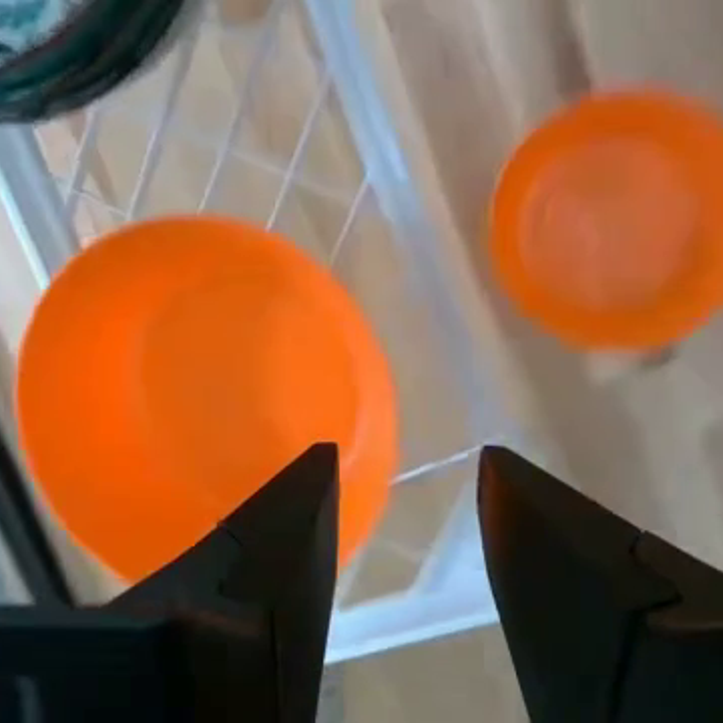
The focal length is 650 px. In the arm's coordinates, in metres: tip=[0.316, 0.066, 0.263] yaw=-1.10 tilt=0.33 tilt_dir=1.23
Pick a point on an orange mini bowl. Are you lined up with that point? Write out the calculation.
Orange mini bowl: at (625, 197)
Going straight down, the gripper lands at: (490, 352)
Error right in the image ~ 0.069 m
Error up in the image ~ 0.082 m
Image right, in the arm's axes = (cos(yaw), sin(yaw)) = (cos(-1.10), sin(-1.10)) = (0.454, -0.891)
Image up, in the arm's axes = (-sin(yaw), cos(yaw)) = (0.891, 0.454)
Move = error right * image right + error up * image up = 0.069 * (0.454, -0.891) + 0.082 * (0.891, 0.454) = (0.104, -0.024) m
Target = tip + move = (0.316, 0.066) + (0.104, -0.024) = (0.420, 0.042) m
Distance to move = sqrt(0.104**2 + (-0.024)**2) = 0.107 m
Lined up (within 0.02 m)? 0.107 >= 0.02, so no
